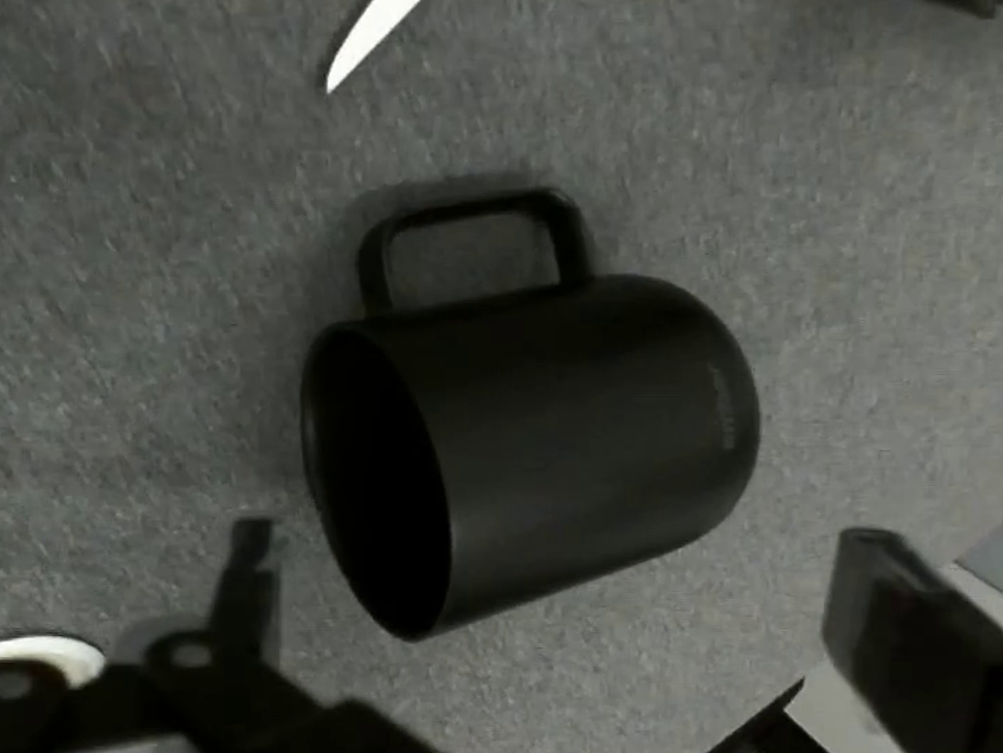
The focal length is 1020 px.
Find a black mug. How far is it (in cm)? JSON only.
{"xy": [579, 427], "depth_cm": 23.8}
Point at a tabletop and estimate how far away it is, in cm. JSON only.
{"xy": [74, 293], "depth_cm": 24.8}
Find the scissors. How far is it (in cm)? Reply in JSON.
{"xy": [395, 18], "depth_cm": 24.8}
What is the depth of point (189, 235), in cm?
25.4
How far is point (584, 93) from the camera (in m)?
0.283
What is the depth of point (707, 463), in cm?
25.6
